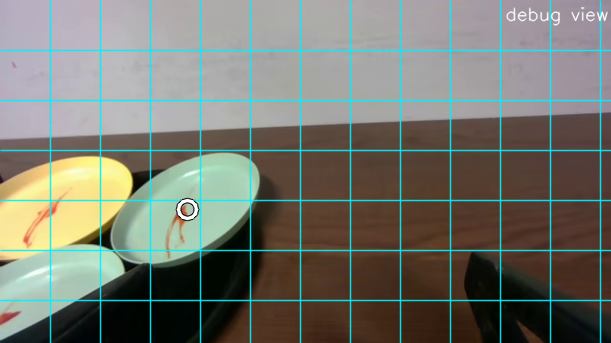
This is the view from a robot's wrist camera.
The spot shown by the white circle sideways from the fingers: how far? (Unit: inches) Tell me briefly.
About 5.7 inches to the left.

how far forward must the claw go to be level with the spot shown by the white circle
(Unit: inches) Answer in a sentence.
I'd say 10.0 inches.

